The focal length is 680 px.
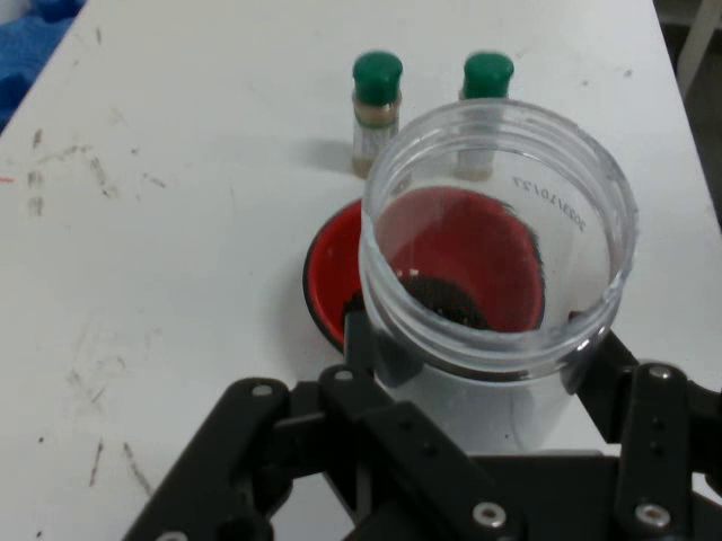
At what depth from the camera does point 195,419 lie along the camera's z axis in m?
0.425

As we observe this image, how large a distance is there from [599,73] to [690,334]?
11.30 inches

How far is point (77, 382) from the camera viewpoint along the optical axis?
0.439 metres

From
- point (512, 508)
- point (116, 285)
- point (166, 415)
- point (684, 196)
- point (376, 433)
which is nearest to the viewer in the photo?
point (512, 508)

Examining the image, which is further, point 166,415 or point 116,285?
point 116,285

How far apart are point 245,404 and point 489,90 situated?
1.301 feet

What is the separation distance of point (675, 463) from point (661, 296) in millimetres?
409

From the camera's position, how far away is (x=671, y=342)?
1.516 ft

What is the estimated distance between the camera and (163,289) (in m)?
0.484

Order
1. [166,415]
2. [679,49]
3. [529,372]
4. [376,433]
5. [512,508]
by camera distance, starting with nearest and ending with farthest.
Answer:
[512,508], [376,433], [529,372], [166,415], [679,49]

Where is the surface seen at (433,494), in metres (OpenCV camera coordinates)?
(0.010, 0.032, 0.099)

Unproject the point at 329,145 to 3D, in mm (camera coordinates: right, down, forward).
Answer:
(-27, -105, 579)

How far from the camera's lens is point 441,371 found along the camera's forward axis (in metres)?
0.161

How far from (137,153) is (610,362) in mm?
489

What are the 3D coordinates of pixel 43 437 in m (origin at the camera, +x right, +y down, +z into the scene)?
(-0.192, 0.102, 0.416)

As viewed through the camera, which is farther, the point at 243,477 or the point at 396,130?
the point at 396,130

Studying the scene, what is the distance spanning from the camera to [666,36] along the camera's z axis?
1344 millimetres

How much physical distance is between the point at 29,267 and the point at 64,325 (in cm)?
6.2

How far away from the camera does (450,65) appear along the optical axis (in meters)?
0.648

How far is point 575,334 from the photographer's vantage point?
154 millimetres

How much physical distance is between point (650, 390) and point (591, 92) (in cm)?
54.3

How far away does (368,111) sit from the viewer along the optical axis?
49.8cm

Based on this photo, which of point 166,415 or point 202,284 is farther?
point 202,284
